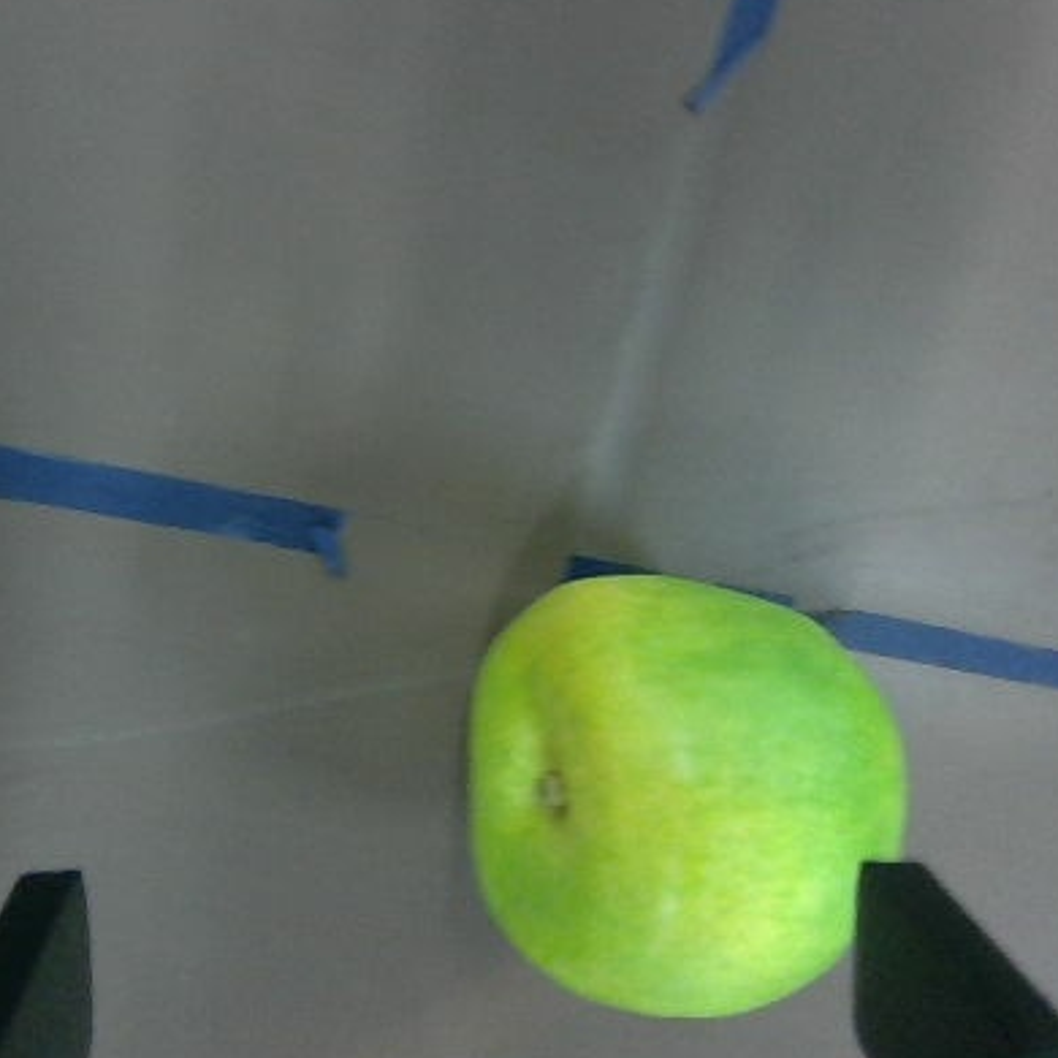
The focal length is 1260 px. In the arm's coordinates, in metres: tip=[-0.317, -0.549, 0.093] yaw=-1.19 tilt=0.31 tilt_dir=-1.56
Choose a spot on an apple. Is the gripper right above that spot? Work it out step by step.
Apple: at (687, 763)
Going straight down, the gripper lands at: (288, 621)
Offset right in the image ≈ 0.052 m
Offset up in the image ≈ -0.007 m
Image right, in the arm's axes = (cos(yaw), sin(yaw)) = (cos(-1.19), sin(-1.19)) = (0.372, -0.928)
Image up, in the arm's axes = (-sin(yaw), cos(yaw)) = (0.928, 0.372)
Move = offset right × image right + offset up × image up = 0.052 × (0.372, -0.928) + (-0.007) × (0.928, 0.372) = (0.013, -0.051) m
Target = tip + move = (-0.317, -0.549) + (0.013, -0.051) = (-0.304, -0.600) m
Distance to move = √(0.013² + (-0.051)²) = 0.053 m
Lined up (within 0.02 m)? 0.053 ≥ 0.02, so no
